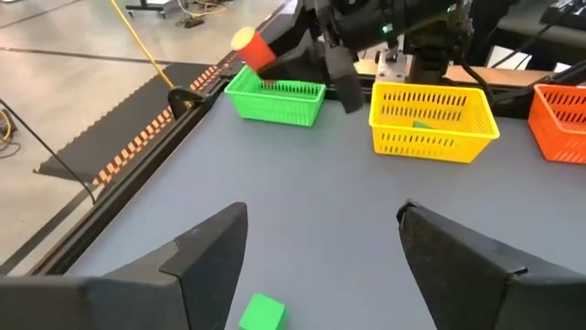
- How far does the camera sit from the point at (239, 163)? In centimetres, please.
- 42.3 cm
- How far does the camera sit from the point at (84, 27)? In centimetres, please.
- 385.2 cm
- How far does the camera sit from the point at (1, 203)? In centimetres, please.
- 160.7 cm
- How far does the camera sit from the point at (340, 265)? In centimetres, please.
- 30.0 cm
